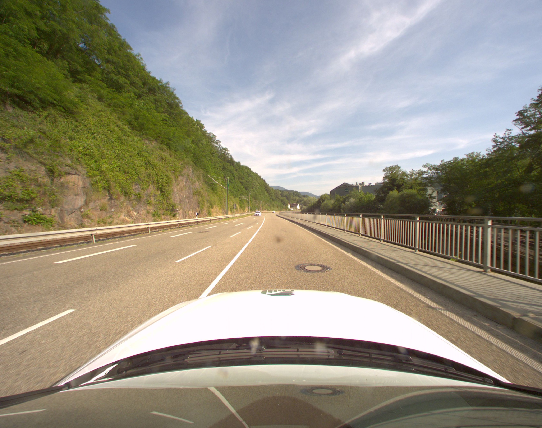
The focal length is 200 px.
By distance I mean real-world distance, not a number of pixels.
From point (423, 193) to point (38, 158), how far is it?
57.2 metres

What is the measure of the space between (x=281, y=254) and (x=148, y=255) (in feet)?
14.7

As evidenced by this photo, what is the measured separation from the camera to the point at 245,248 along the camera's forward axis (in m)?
7.96

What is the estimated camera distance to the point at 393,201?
46.8 meters

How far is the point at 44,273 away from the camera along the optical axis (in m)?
5.04

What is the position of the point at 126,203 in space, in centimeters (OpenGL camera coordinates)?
(-1545, 97, -2107)

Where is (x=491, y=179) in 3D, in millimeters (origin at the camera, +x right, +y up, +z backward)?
(33911, 5098, -31696)

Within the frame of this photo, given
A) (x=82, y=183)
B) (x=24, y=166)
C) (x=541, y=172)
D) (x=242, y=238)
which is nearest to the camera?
(x=242, y=238)

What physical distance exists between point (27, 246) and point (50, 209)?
6692 millimetres

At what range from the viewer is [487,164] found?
2954cm

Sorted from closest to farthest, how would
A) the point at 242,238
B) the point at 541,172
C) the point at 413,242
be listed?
the point at 413,242 < the point at 242,238 < the point at 541,172

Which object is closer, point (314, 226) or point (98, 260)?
point (98, 260)

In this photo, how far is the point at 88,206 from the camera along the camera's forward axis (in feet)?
55.4

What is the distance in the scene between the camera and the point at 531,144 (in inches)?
980

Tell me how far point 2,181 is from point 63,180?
312 cm

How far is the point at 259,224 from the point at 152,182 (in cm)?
1582

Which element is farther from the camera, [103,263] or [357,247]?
[357,247]

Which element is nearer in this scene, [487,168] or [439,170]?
[487,168]

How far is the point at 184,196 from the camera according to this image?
3435cm

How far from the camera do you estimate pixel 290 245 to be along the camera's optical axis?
8.59 m

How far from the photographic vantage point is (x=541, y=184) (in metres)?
22.5

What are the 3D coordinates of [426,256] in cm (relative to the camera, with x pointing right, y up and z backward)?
(418, -120, -560)

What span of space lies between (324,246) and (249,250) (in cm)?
300
